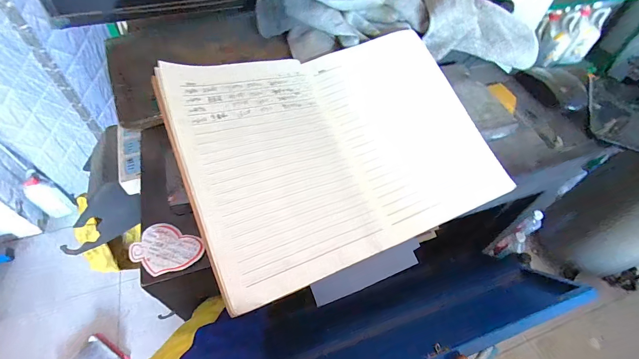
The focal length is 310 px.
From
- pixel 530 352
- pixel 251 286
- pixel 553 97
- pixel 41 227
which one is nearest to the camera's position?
pixel 251 286

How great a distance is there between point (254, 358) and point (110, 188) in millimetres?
338

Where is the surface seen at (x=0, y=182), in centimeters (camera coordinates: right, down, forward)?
(-130.6, 1.4, 127.6)

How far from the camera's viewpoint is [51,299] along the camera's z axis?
142.0 cm

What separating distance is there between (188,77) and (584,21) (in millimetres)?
1780

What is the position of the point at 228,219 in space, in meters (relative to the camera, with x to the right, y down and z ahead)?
(-0.083, 0.037, 0.285)

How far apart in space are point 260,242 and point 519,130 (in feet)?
1.292

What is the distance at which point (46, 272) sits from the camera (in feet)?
4.733

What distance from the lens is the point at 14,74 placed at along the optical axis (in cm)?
100.9

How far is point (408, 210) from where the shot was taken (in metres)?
0.355

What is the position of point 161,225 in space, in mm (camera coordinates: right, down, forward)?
(-166, 49, 327)

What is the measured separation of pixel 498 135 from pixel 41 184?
1753 mm

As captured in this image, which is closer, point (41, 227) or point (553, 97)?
point (553, 97)

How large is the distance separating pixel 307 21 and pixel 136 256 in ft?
1.122

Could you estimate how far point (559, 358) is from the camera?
51.77 inches

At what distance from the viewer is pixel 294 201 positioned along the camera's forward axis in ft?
1.018

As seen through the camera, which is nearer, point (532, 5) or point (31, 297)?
point (532, 5)

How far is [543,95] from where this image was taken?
47.6 cm

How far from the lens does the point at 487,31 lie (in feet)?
1.509

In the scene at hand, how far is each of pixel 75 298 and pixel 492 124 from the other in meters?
1.833

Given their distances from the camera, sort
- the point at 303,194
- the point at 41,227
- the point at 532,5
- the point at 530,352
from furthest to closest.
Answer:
the point at 41,227 > the point at 530,352 > the point at 532,5 > the point at 303,194

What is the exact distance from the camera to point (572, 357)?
1.303 m

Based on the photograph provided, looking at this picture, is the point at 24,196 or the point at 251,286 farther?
the point at 24,196
